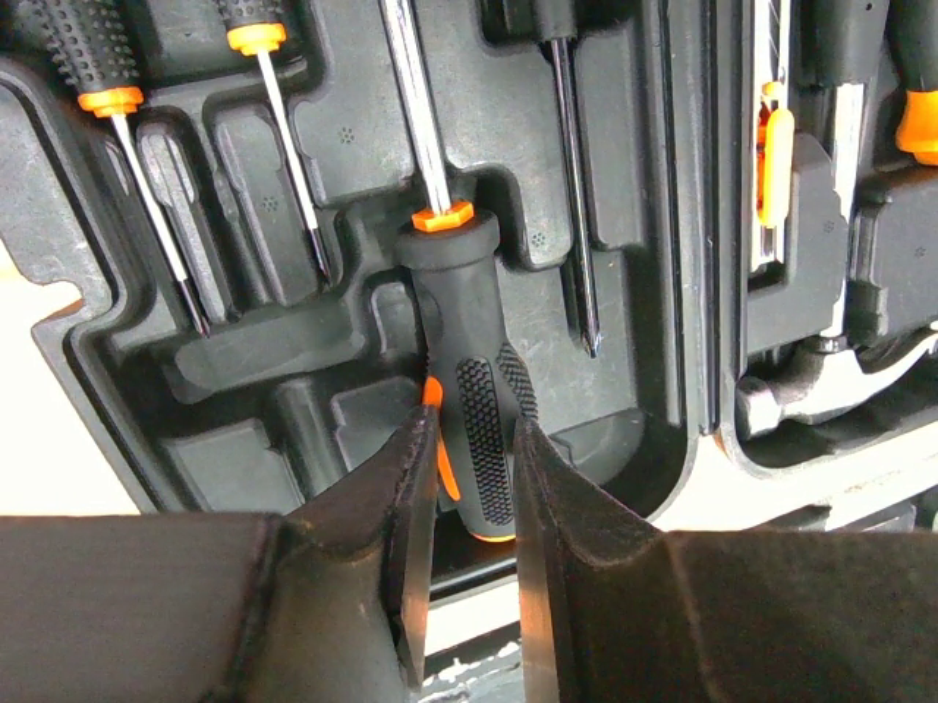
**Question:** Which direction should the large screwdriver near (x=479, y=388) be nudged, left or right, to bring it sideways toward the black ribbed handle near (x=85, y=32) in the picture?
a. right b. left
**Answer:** b. left

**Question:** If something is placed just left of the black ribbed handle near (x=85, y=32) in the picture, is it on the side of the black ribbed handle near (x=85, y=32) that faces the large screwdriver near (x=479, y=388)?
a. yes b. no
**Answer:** b. no

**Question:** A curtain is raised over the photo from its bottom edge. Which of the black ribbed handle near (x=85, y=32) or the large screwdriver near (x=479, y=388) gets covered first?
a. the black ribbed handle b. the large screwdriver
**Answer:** b. the large screwdriver

